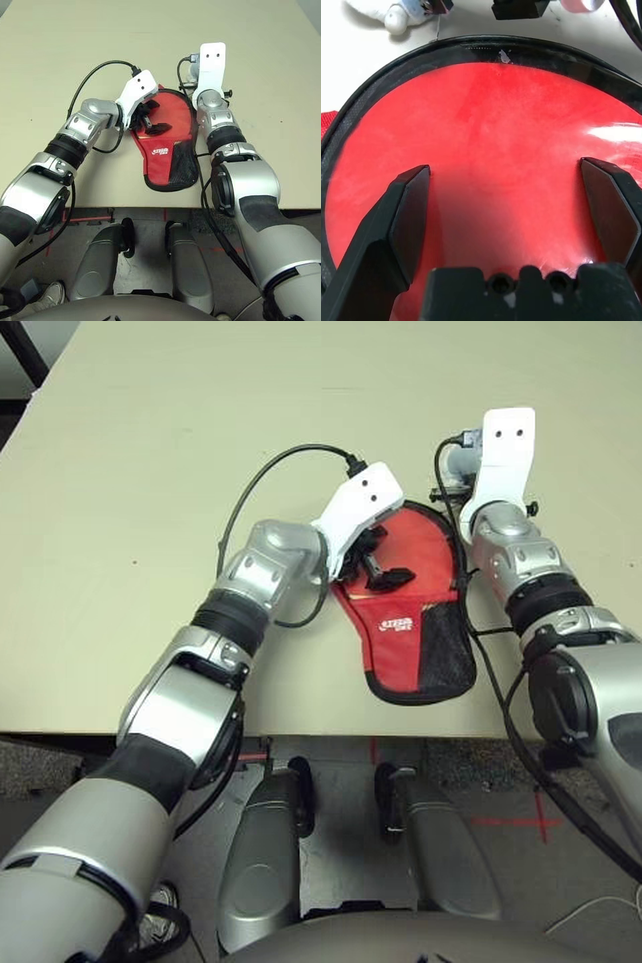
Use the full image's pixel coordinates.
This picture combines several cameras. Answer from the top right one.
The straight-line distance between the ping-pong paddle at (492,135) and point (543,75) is thirty-eight millimetres.
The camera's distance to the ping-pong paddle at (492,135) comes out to one hundred fourteen millimetres.
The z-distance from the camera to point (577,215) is one hundred millimetres.
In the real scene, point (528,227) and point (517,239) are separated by six millimetres, point to point.
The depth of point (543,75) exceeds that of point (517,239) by twenty-four millimetres.
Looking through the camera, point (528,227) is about one hundred millimetres away.
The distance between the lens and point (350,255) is seventy-one millimetres.
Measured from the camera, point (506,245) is ninety-seven millimetres away.
